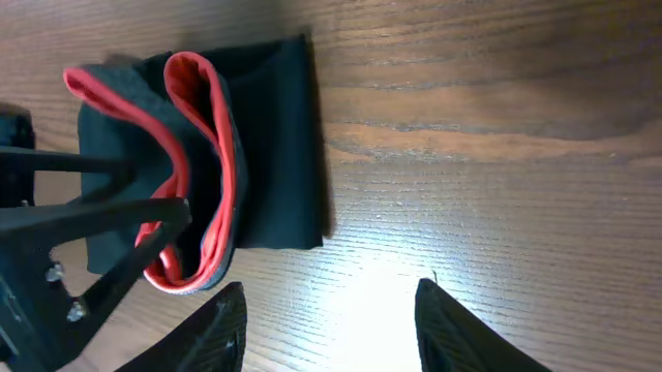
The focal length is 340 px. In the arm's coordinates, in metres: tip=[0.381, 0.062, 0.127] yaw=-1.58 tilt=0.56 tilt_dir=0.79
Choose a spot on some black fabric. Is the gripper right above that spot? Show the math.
Black fabric: at (263, 70)
Going straight down, the gripper lands at: (415, 229)
Error right in the picture: about -0.112 m
Error up in the picture: about 0.113 m
Picture right, in the arm's axes = (cos(yaw), sin(yaw)) = (cos(-1.58), sin(-1.58)) = (-0.009, -1.000)
Picture up, in the arm's axes = (-sin(yaw), cos(yaw)) = (1.000, -0.009)
Move = error right * picture right + error up * picture up = -0.112 * (-0.009, -1.000) + 0.113 * (1.000, -0.009) = (0.114, 0.111) m
Target = tip + move = (0.381, 0.062) + (0.114, 0.111) = (0.495, 0.173) m
Length of the move = sqrt(0.114^2 + 0.111^2) = 0.159 m
Lined up (within 0.02 m)? 0.159 >= 0.02, so no
